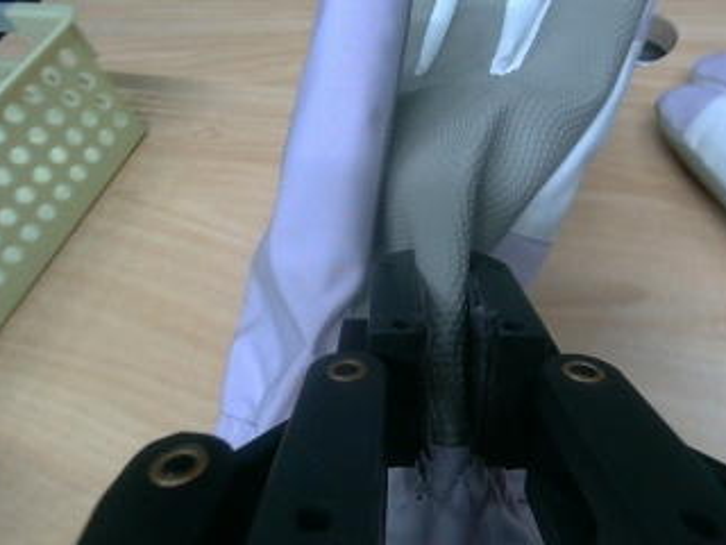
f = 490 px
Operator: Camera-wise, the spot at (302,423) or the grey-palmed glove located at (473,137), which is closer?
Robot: spot at (302,423)
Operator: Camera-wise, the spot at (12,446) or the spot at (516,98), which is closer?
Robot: spot at (516,98)
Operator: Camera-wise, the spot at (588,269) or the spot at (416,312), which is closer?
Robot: spot at (416,312)
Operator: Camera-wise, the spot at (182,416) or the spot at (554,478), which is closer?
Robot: spot at (554,478)
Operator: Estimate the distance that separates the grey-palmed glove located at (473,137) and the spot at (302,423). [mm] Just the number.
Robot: 67
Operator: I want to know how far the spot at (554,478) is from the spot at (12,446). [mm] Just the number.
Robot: 265
